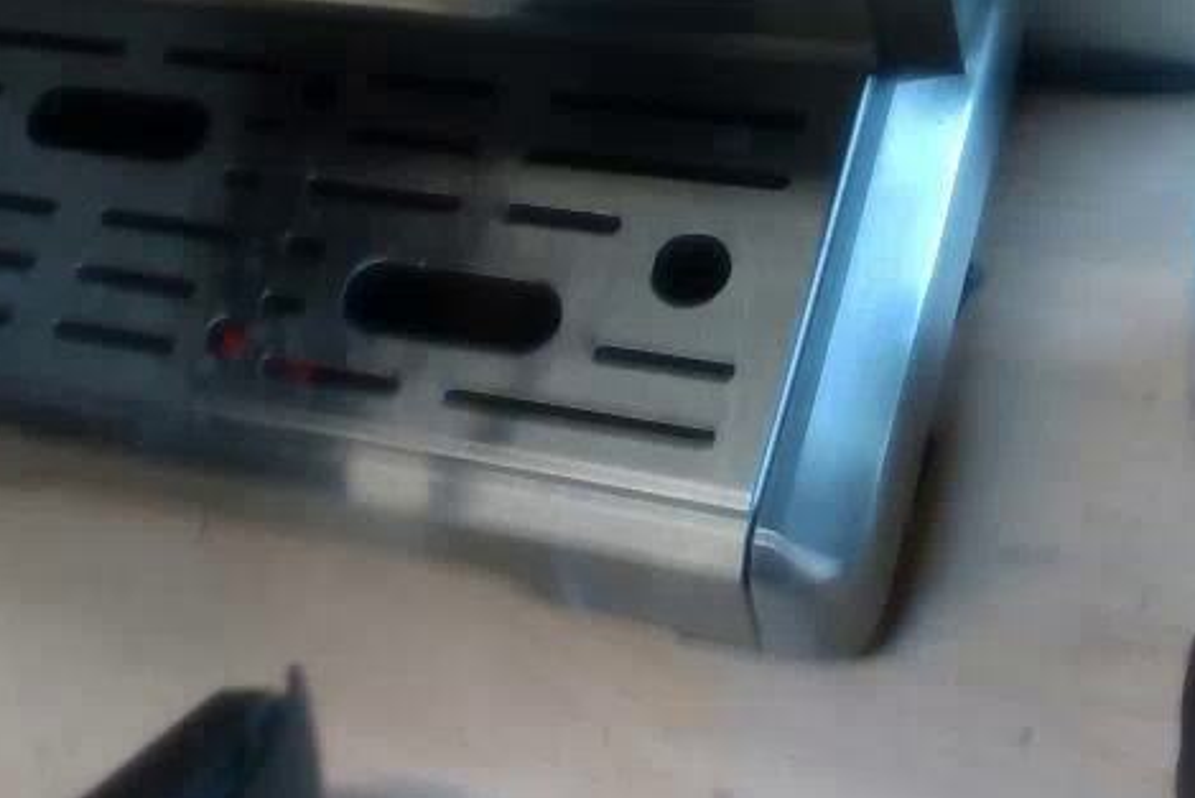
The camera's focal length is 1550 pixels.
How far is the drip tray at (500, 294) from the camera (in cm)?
40.0
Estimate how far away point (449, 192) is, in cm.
37.9
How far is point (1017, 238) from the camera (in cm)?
40.0
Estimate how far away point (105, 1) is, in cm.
42.8
